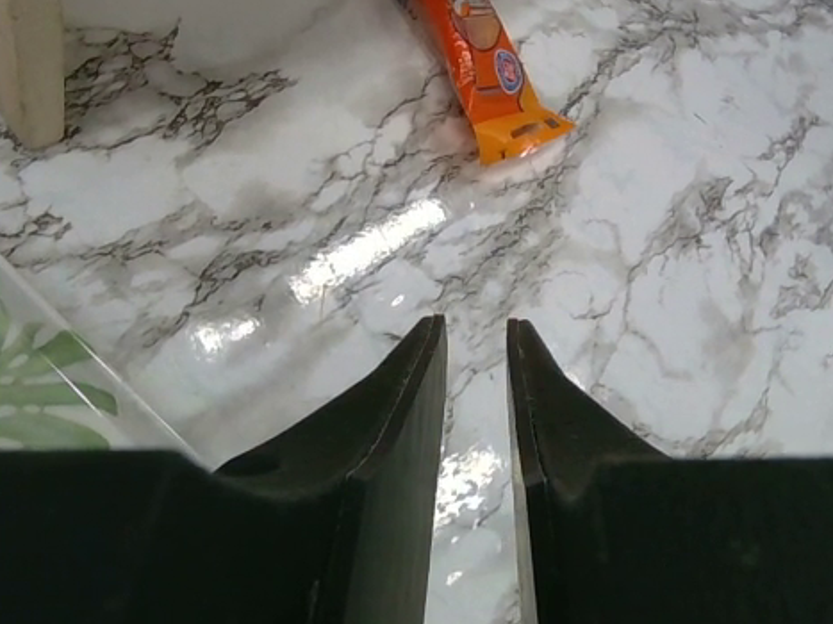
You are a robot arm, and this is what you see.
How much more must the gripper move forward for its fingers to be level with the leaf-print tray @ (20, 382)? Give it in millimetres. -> About 42 millimetres.
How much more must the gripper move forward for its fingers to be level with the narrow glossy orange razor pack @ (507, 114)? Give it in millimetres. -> About 218 millimetres.
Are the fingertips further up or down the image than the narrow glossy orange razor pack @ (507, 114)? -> In the image, the fingertips appear further down.
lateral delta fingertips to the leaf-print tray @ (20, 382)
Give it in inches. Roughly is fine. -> Just about 7 inches left.
